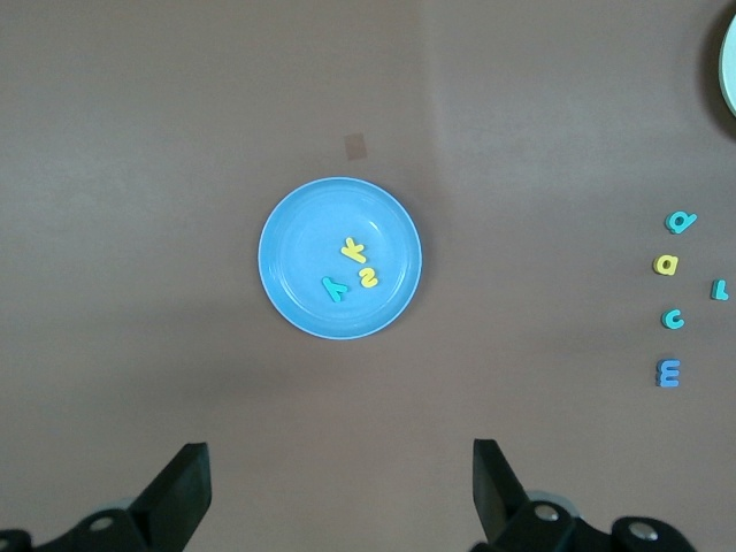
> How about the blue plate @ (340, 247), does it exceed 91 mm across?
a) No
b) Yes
b
